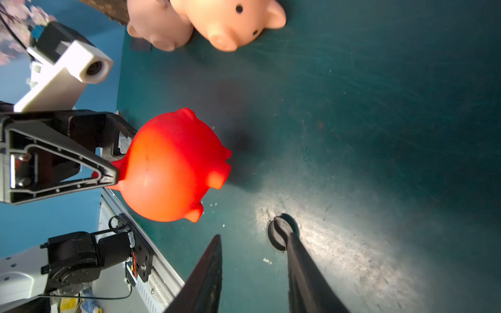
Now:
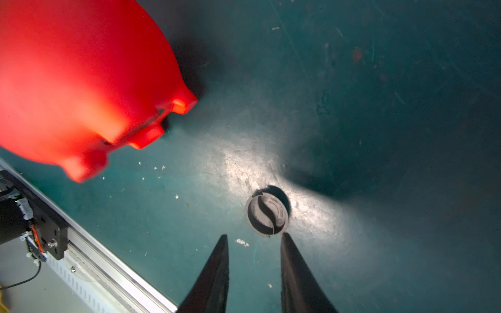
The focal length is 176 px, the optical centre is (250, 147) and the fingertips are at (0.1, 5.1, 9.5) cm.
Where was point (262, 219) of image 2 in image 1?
[279, 239]
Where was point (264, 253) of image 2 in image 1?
[283, 269]
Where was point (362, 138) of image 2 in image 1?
[333, 174]
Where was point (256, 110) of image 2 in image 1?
[269, 161]
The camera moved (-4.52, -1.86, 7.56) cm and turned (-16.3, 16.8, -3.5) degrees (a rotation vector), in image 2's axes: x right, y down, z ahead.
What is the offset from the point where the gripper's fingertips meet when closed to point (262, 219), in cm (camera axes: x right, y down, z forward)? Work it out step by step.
In image 1: (279, 239)
Lens distortion: small
Without the rotation = (279, 239) rotated by (16.3, -16.8, 3.5) degrees = (223, 182)
Disparity in x = 223 - 262 = -39 px
Pixels from centre = 223 - 250 = -27 px
Depth = (focal length * move right - pixels from centre * move ahead) / disparity = (176 * (-4.52) - (-27) * 7.56) / (-39) = (-795.52 - (-204.12)) / (-39) = -591.4 / (-39) = 15.2 cm
Right of the camera: about 1.1 cm
Down from the camera: about 5.8 cm
From the fingertips = (right, down, depth) - fingertips = (1.1, 5.8, 15.2) - (0.1, 5.1, 9.5) = (1.0, 0.7, 5.7) cm
Would closing now pinch that exact spot? no
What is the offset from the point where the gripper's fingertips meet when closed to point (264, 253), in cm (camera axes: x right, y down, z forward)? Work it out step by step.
In image 1: (283, 269)
Lens distortion: small
Without the rotation = (283, 269) rotated by (16.3, -16.8, 3.5) degrees = (225, 205)
Disparity in y = 205 - 253 = -48 px
Pixels from centre = 205 - 147 = 58 px
Depth = (focal length * move down - pixels from centre * move ahead) / disparity = (176 * (-1.86) - 58 * 7.56) / (-48) = (-327.36 - 438.48) / (-48) = -765.84 / (-48) = 16.0 cm
Right of the camera: about 1.4 cm
Down from the camera: about 9.1 cm
From the fingertips = (right, down, depth) - fingertips = (1.4, 9.1, 16.0) - (0.1, 5.1, 9.5) = (1.3, 4.0, 6.5) cm
Would closing now pinch that exact spot? no
